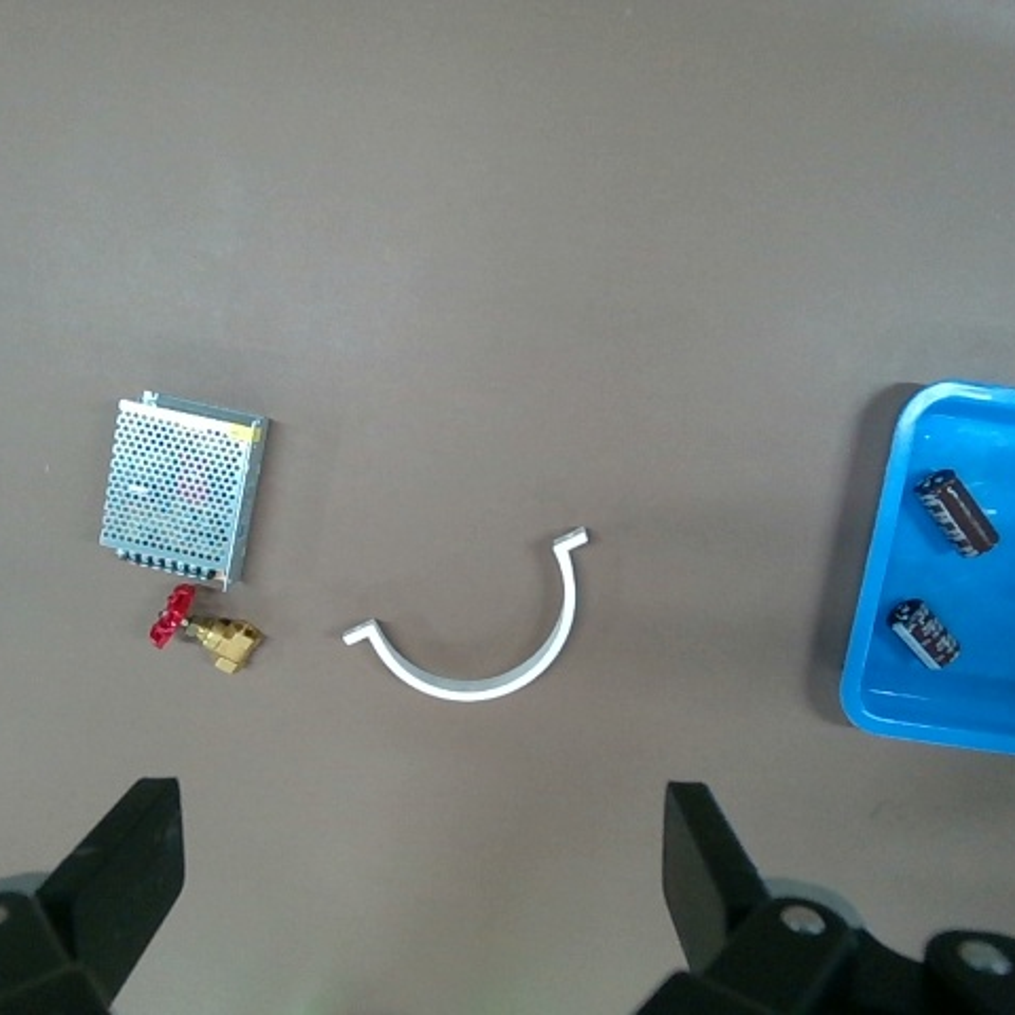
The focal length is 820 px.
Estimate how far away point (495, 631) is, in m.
0.637
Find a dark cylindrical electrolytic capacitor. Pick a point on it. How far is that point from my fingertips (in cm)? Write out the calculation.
Where the fingertips would meet: pixel (422, 826), depth ≈ 16.4 cm
Dark cylindrical electrolytic capacitor: pixel (944, 495), depth ≈ 57.8 cm
Forward = object depth − fingertip depth = 57.8 − 16.4 = 41.4 cm
Right of the fingertips ≈ 34.4 cm
Down from the fingertips ≈ -7.7 cm
Total distance = √(forward² + right² + down²) = √(41.4² + 34.4² + (-7.7)²) = 54.4 cm
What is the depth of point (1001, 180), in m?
0.573
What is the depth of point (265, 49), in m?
0.579
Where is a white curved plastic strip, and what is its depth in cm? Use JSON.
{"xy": [517, 677], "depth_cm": 61.9}
